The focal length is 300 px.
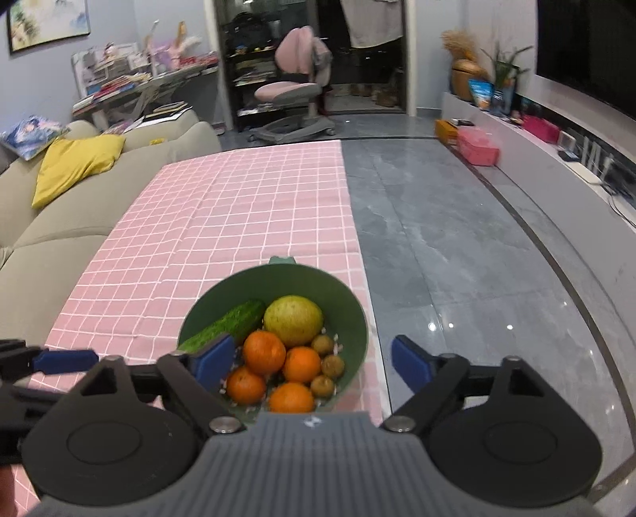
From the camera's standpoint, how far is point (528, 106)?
1427mm

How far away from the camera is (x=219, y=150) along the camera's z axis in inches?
59.85

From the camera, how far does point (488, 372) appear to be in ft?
0.261

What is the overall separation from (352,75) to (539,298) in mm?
3422

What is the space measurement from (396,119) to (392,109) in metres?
0.351

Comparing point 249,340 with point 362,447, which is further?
point 249,340

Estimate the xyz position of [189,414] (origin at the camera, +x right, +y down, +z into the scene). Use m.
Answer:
(-0.030, 0.035, 0.060)

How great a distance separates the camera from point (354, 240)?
50.5 centimetres

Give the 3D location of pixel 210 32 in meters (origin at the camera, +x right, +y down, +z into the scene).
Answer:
(-0.911, -2.057, 1.890)

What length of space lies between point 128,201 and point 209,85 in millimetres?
2096

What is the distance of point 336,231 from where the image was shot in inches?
20.89

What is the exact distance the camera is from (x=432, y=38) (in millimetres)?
1923

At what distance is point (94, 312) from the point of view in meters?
0.428

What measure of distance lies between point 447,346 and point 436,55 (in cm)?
259.5

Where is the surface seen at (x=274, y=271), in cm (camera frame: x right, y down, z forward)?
(-4.9, 0.5, 35.6)

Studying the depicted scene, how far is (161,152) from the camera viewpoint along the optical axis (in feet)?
3.450

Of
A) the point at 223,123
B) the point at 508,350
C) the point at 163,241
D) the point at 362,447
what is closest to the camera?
the point at 362,447

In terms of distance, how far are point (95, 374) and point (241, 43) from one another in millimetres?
2696

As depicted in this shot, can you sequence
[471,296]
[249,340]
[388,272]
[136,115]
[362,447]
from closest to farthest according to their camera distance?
[362,447], [249,340], [471,296], [388,272], [136,115]

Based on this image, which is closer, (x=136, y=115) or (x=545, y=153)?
(x=545, y=153)

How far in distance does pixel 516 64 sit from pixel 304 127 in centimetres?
163.1

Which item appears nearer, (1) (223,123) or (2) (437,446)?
(2) (437,446)

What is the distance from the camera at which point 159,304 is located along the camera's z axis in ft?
1.420
